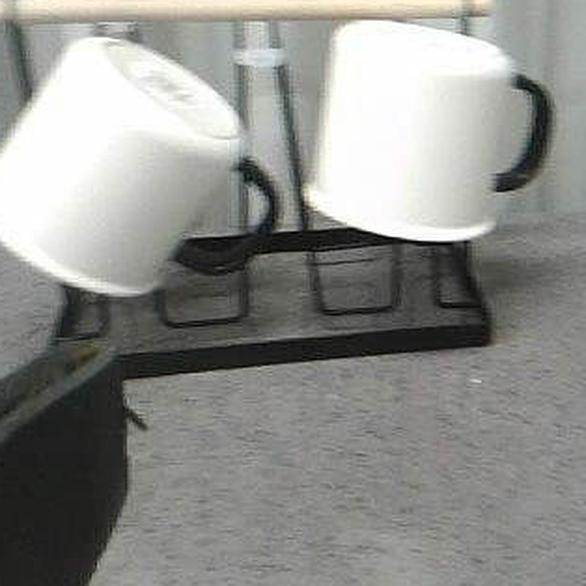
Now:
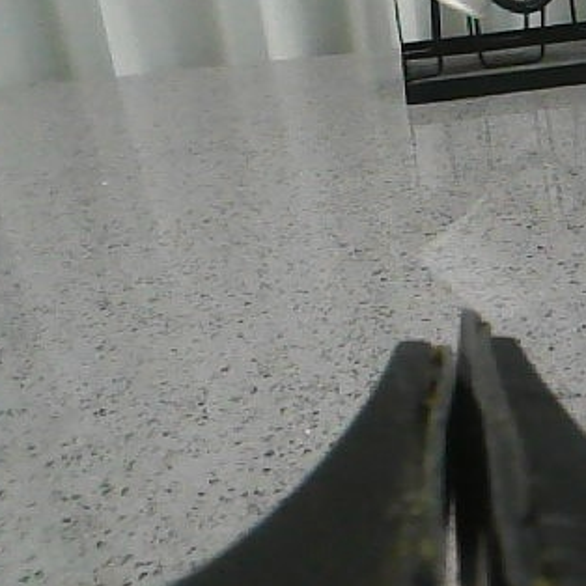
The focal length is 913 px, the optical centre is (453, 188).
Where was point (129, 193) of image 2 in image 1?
out of view
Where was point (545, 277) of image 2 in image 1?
out of view
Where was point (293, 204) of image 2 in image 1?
out of view
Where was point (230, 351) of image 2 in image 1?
out of view
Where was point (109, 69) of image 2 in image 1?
out of view
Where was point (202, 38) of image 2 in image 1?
out of view
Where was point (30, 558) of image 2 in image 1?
out of view
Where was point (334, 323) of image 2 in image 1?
out of view
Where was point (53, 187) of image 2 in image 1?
out of view
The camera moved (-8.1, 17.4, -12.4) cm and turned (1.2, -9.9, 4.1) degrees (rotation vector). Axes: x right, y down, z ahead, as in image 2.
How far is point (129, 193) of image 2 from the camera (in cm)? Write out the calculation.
Match in image 1: out of view, so can't triangulate
Estimated depth ≈ 50.0 cm
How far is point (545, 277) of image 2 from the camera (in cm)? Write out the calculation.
Match in image 1: out of view, so can't triangulate
Estimated depth ≈ 35.5 cm
